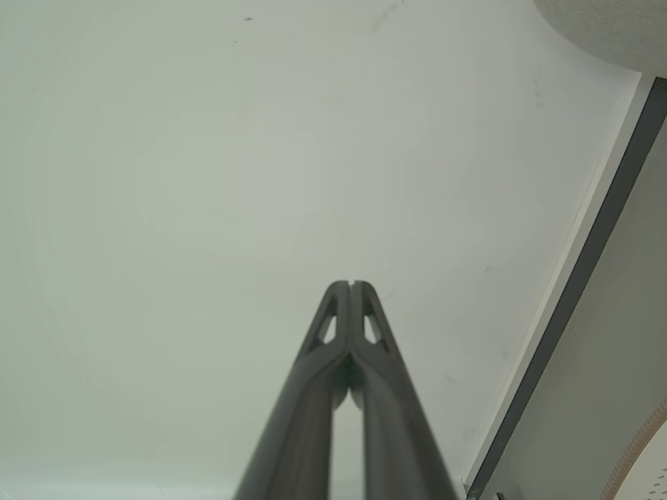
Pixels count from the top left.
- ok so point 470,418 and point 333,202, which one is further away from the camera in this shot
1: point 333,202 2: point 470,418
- 2: point 470,418
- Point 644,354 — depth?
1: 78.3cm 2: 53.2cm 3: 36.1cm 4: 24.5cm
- 2: 53.2cm
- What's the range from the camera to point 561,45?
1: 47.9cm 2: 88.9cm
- 1: 47.9cm
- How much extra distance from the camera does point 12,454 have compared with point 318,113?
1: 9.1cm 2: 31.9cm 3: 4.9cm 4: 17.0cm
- 2: 31.9cm
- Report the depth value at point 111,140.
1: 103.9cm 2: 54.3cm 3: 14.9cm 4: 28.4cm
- 2: 54.3cm
